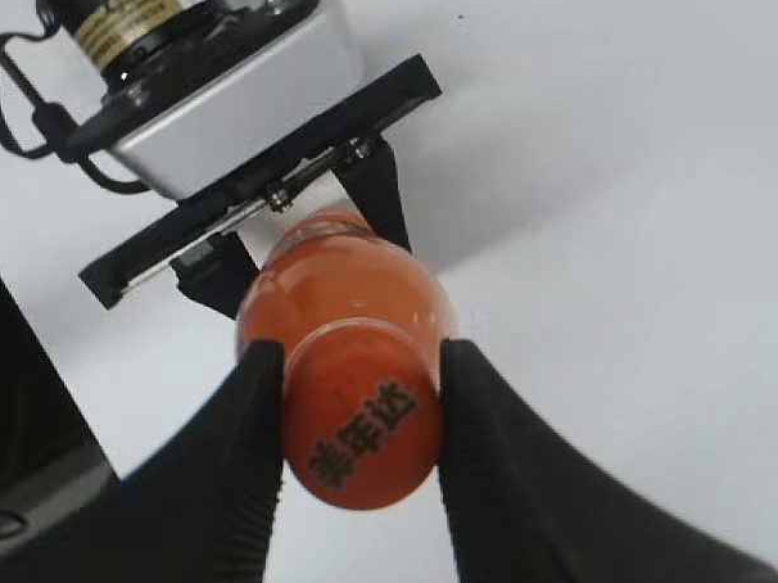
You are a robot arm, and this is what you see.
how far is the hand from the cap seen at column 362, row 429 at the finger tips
Straight-line range from the fingertips to the cap seen at column 362, row 429: 1.4 cm.
